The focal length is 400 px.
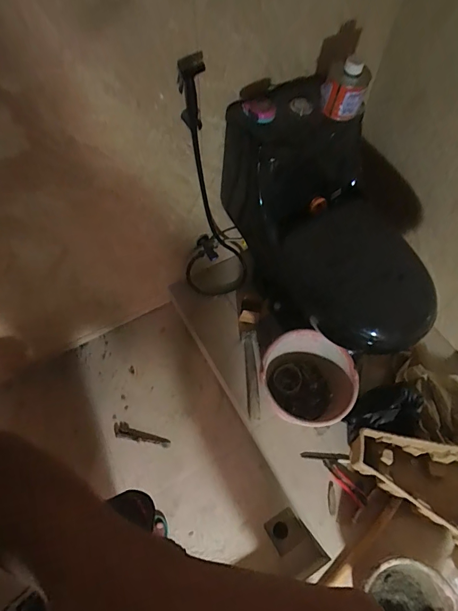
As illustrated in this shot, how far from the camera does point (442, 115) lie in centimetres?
108.7

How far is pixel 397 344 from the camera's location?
3.341 ft

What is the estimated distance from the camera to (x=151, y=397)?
137.6 cm

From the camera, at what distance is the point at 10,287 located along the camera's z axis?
1170mm

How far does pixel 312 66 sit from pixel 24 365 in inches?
51.10

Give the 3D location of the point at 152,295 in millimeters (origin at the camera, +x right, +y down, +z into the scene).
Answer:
(-282, -36, 1461)

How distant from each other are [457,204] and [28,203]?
4.047 ft

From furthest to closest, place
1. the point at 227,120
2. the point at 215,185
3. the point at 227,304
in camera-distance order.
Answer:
the point at 227,304, the point at 215,185, the point at 227,120

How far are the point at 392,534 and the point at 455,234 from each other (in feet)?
2.90

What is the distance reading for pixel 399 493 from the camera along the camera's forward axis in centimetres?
105.4

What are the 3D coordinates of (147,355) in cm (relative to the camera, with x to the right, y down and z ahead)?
(-29.0, 17.7, 141.8)

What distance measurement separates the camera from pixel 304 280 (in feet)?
4.35

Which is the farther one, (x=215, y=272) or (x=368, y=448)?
(x=215, y=272)

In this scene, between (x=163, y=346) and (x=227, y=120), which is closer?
(x=227, y=120)

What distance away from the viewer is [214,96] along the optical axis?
38.64 inches

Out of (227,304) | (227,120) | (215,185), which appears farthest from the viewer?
(227,304)

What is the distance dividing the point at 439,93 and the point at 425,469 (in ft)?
3.42

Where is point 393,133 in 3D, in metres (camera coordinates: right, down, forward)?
(0.509, -0.531, 1.229)

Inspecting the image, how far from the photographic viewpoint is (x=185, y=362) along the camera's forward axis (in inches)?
54.91

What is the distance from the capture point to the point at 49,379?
1.40 m

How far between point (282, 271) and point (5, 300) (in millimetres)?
858

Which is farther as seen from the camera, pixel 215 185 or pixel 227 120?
pixel 215 185

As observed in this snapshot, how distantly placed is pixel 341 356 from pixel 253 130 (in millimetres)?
683
